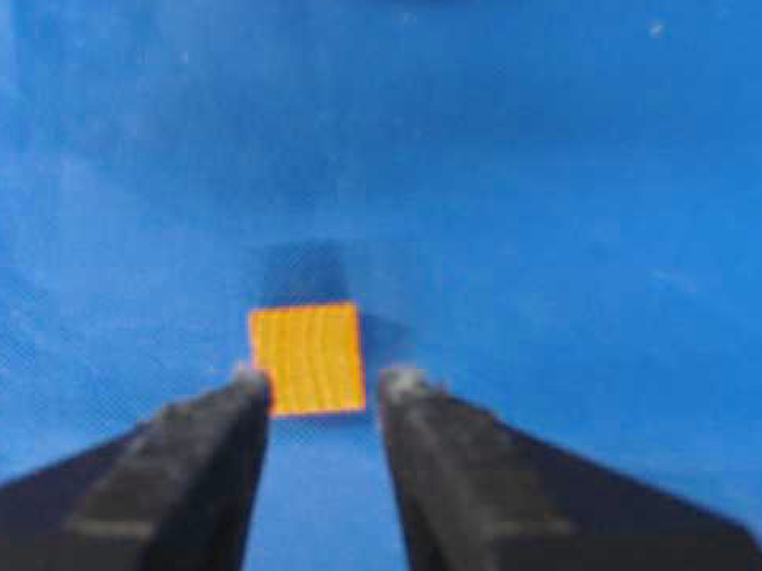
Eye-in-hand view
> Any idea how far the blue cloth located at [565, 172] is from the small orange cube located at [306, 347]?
83mm
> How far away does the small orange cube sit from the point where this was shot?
238mm
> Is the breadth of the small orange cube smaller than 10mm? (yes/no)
No
